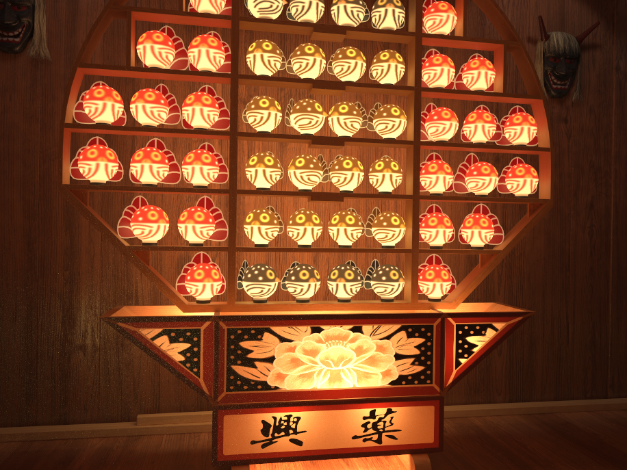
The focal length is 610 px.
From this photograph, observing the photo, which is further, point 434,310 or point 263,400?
point 434,310

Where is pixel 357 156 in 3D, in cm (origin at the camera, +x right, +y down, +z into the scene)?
(22, -40, 304)

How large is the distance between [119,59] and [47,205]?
2.46 feet

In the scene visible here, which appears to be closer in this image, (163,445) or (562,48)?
(163,445)

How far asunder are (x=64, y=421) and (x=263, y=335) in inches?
48.9

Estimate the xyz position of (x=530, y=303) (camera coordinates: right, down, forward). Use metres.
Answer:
(1.17, 0.37, 3.17)

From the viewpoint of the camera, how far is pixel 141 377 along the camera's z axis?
291 cm

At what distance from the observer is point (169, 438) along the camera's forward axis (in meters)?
2.74

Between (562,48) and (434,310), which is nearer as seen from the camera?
(434,310)

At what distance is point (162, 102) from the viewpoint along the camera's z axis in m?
2.32

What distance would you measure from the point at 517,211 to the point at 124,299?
2026mm

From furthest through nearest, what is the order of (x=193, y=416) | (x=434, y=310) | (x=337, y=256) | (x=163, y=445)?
(x=337, y=256) → (x=193, y=416) → (x=163, y=445) → (x=434, y=310)

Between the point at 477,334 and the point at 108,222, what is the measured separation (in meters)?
1.74

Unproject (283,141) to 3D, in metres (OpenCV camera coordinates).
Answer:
(-0.12, -0.37, 2.43)

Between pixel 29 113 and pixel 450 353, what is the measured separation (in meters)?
2.13

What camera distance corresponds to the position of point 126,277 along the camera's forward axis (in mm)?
2896

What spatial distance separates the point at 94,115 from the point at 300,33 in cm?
85

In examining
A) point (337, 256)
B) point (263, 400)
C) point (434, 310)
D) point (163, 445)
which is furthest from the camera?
point (337, 256)

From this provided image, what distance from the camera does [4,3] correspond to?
2.76m

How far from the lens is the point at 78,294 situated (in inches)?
113

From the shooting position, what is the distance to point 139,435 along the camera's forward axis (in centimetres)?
278

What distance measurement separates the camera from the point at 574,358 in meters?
3.21

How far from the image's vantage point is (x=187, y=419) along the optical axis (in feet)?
9.30
